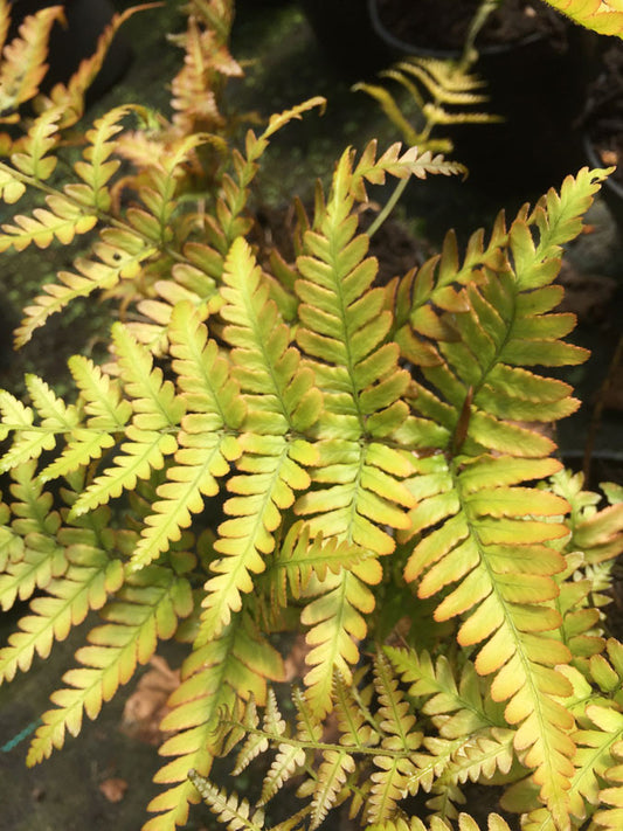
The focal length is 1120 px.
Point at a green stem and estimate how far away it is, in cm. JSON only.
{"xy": [388, 207], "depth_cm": 47.1}
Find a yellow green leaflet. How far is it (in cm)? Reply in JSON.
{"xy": [113, 652], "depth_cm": 37.1}
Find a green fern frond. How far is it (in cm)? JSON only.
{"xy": [262, 436], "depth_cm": 36.5}
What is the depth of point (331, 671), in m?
0.332
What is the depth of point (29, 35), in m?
0.438
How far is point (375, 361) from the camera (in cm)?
35.7
